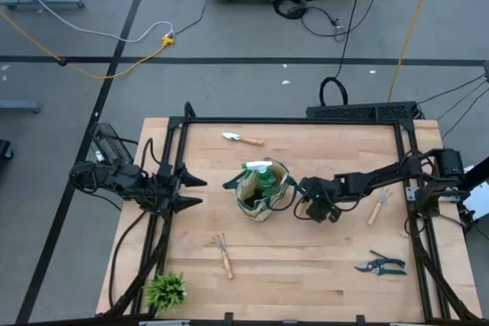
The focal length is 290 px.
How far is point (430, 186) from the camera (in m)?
0.81
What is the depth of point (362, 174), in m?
0.80
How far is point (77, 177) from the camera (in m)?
0.88
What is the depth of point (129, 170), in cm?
72.4
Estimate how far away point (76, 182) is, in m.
0.91
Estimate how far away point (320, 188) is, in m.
0.83
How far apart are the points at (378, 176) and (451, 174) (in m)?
0.17
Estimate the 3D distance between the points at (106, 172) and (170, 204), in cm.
22.3
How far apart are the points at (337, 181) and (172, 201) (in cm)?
46.3
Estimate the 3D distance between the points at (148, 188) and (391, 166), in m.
0.65
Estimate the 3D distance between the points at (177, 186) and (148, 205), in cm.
15.7
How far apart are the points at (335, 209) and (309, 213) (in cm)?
12.2
